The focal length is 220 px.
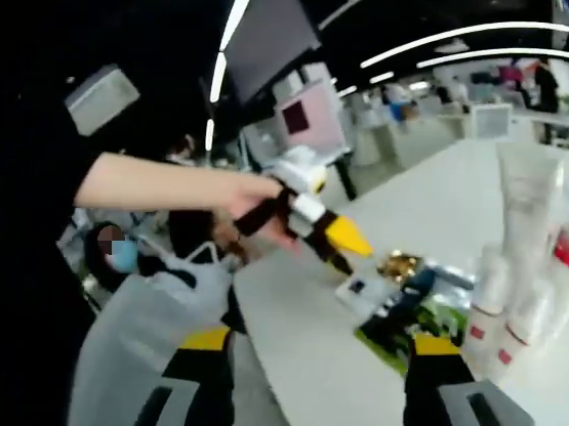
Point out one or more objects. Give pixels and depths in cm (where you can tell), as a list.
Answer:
- tall white tube [527,199]
- white table [322,368]: 19.4 cm

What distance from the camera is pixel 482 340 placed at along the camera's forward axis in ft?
0.308

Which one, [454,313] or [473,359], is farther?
[454,313]

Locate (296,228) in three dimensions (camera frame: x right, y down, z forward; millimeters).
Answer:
(15, 20, 270)

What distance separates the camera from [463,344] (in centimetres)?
11.9

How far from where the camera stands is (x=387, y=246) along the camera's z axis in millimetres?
344

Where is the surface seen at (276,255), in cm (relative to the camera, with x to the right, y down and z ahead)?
(-2.0, 9.8, 50.1)

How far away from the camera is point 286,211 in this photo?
0.291 metres

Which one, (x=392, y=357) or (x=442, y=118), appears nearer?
(x=392, y=357)

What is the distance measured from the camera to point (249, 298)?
1.265ft

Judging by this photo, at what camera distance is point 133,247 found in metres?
0.623

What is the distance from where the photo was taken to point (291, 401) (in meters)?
0.166

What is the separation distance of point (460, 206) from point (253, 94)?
0.779 metres

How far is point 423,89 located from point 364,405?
5077 millimetres

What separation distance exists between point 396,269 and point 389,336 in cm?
11.6

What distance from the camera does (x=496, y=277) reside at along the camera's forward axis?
83 mm

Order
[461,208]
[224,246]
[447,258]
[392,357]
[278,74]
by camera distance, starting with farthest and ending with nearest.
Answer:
[224,246] > [278,74] > [461,208] > [447,258] > [392,357]

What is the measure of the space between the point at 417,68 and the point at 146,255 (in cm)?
530.0
